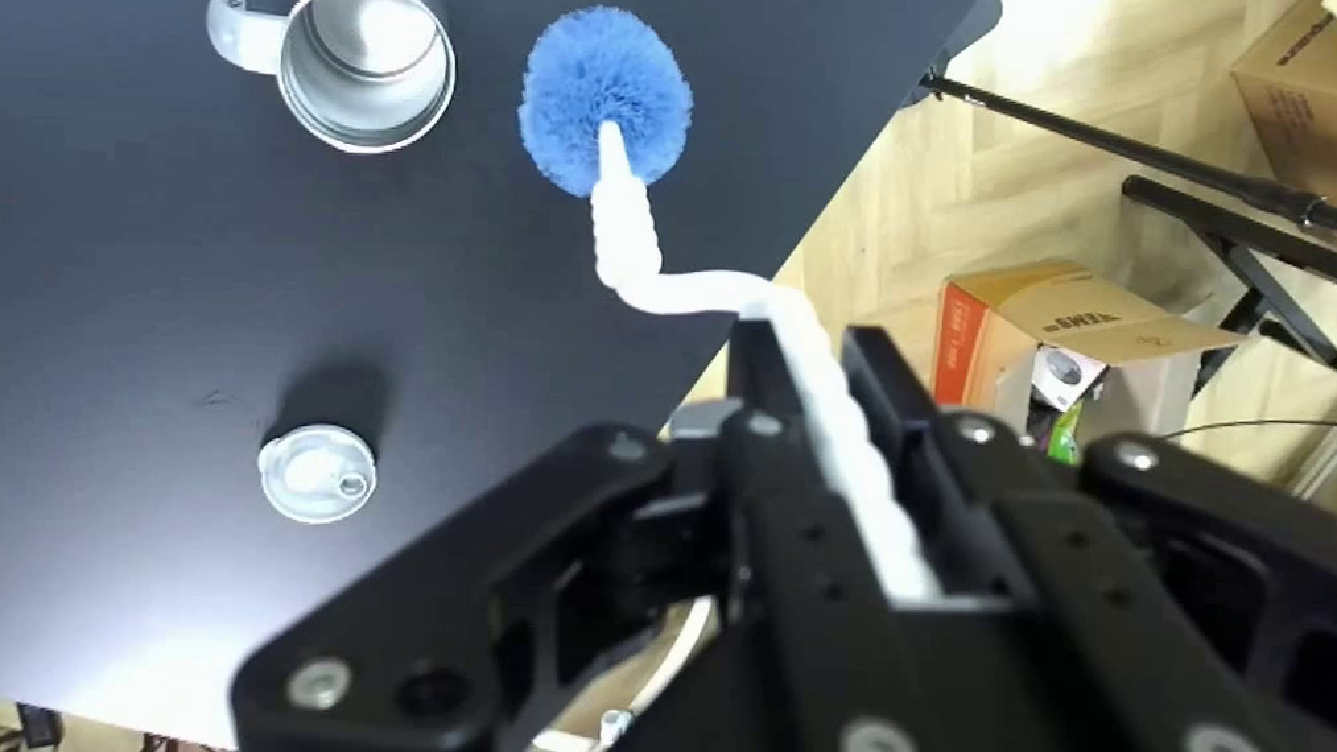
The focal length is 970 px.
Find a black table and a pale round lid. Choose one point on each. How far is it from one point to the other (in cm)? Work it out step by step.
Black table: pixel (81, 236), depth ≈ 67.8 cm
Pale round lid: pixel (308, 474), depth ≈ 79.1 cm
Gap in the image plane ≈ 22.4 cm
Depth gap = 79.1 - 67.8 = 11.3 cm
Distance = √(gap in the image plane² + depth gap²) = √(22.4² + 11.3²) = 25.1 cm
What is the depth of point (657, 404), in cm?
90.2
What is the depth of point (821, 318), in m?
1.86
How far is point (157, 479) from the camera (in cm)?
76.7
